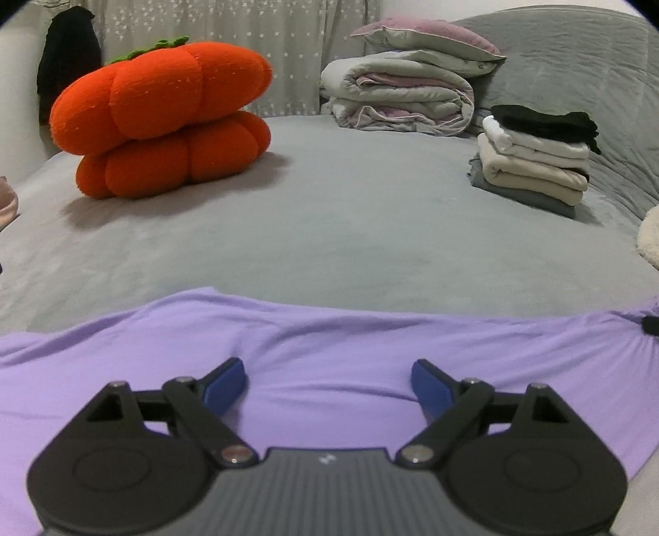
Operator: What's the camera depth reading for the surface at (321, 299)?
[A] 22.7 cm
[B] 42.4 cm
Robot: [A]
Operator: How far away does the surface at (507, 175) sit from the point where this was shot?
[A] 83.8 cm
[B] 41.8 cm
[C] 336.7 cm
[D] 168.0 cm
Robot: [B]
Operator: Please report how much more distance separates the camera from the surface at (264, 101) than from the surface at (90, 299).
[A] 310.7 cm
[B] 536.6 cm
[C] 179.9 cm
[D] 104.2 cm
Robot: [C]
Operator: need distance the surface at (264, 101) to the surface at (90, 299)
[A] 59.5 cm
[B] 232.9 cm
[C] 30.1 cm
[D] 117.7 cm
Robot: [B]
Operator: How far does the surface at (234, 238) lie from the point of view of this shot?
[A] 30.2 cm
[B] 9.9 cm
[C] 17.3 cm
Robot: [A]
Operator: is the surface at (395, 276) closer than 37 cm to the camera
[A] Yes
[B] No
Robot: [A]
